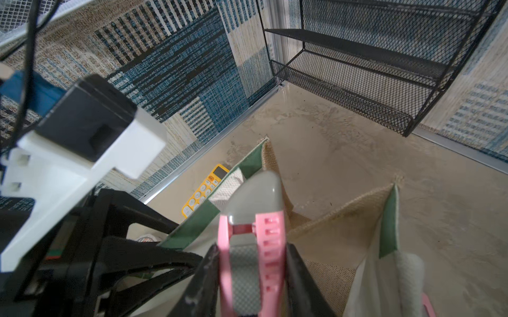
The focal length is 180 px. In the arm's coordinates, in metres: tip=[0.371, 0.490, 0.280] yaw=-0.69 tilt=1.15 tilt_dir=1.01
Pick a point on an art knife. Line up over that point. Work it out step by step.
Art knife: pixel (270, 233)
Where the gripper would land: (252, 258)
Error right in the picture ≈ 0.013 m
Error up in the picture ≈ 0.008 m
Picture right, in the arm's axes = (cos(yaw), sin(yaw)) = (cos(-0.69), sin(-0.69)) = (0.771, -0.637)
Picture up, in the arm's axes = (-sin(yaw), cos(yaw)) = (0.637, 0.771)
Move = error right × picture right + error up × picture up = 0.013 × (0.771, -0.637) + 0.008 × (0.637, 0.771) = (0.015, -0.002) m
Goal = tip + move = (0.371, 0.490) + (0.015, -0.002) = (0.386, 0.488) m
Length of the move = √(0.015² + (-0.002)²) = 0.015 m
Lined up before moving (within 0.02 m)? 0.015 < 0.02, so yes
